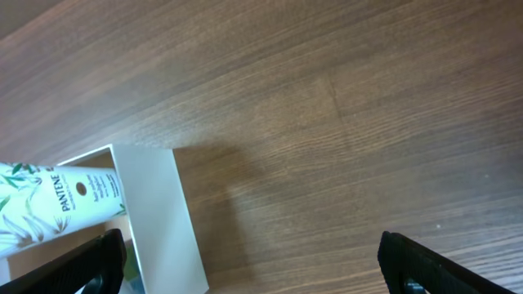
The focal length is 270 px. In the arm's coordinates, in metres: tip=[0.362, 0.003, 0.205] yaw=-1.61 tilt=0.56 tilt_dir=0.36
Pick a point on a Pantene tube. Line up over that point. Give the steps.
Pantene tube: pixel (56, 196)
Going straight down, the gripper lands at: (304, 191)
Gap right in the picture ≈ -0.180 m
Gap up in the picture ≈ 0.003 m
Picture right, in the arm's axes = (cos(yaw), sin(yaw)) = (cos(-1.61), sin(-1.61)) = (-0.039, -0.999)
Picture up, in the arm's axes = (-sin(yaw), cos(yaw)) = (0.999, -0.039)
Move = gap right × picture right + gap up × picture up = -0.180 × (-0.039, -0.999) + 0.003 × (0.999, -0.039) = (0.010, 0.180) m
New position = tip + move = (0.362, 0.003) + (0.010, 0.180) = (0.372, 0.183) m
Length of the move = √(0.010² + 0.180²) = 0.180 m
Lined up already (within 0.02 m)? 0.180 ≥ 0.02, so no
